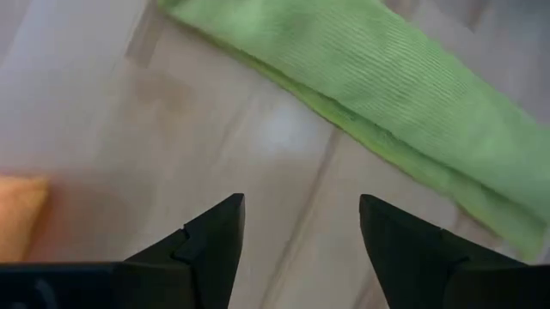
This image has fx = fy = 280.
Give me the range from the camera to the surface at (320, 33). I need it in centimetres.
roughly 13.6cm
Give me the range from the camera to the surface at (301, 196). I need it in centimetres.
roughly 16.1cm
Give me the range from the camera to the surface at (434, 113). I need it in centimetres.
roughly 14.8cm
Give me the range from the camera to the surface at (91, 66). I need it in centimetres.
roughly 13.5cm
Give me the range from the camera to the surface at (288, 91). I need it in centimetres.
roughly 15.4cm
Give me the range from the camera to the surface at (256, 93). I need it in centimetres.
roughly 15.1cm
